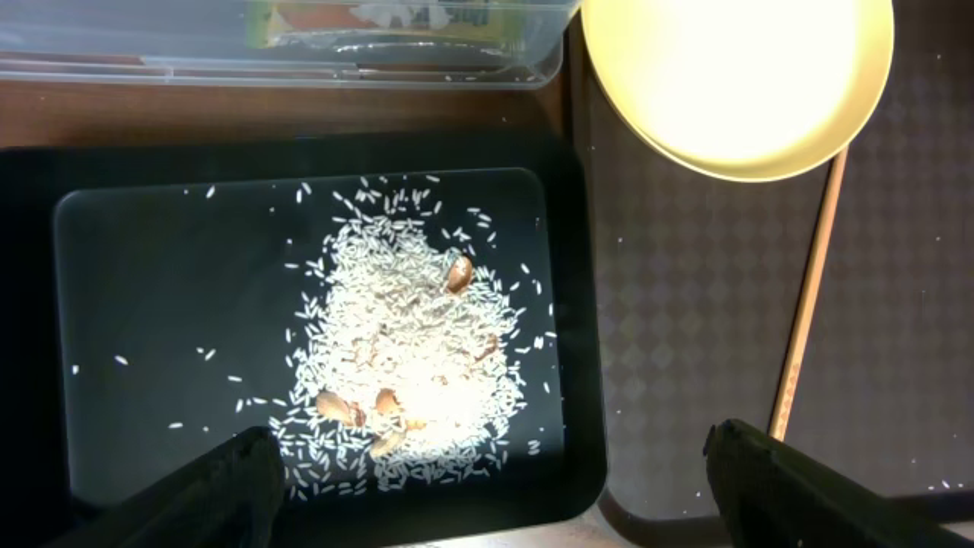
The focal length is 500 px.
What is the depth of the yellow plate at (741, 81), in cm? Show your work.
True size: about 15.7 cm
Opposite edges: (604, 90), (881, 90)
Size in pixels = 881 - 604 = 277 px
Distance = focal length * true size / size in pixels = 500 * 15.7 / 277 = 28.3 cm
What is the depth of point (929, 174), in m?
0.303
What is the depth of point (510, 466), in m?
0.264
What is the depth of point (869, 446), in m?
0.292
